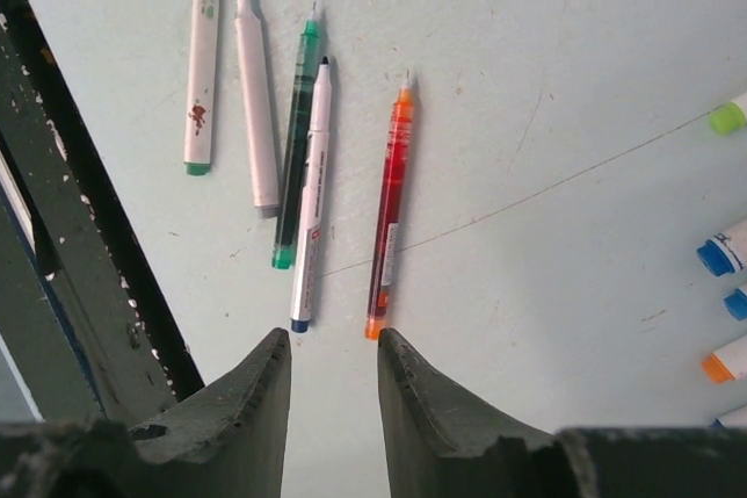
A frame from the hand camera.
For the fingertips to be even with the white pen seen at column 318, row 138, the arm must advance 0.115 m.
In this image, the depth of the orange pen seen at column 400, row 130 is roughly 0.218 m.
Only counting the approach direction, the blue pen cap seen at column 741, row 308 is forward of the fingertip plane by 0.030 m.
To line the gripper up with the blue pen cap seen at column 741, row 308, it needs to move 0.156 m to the right.
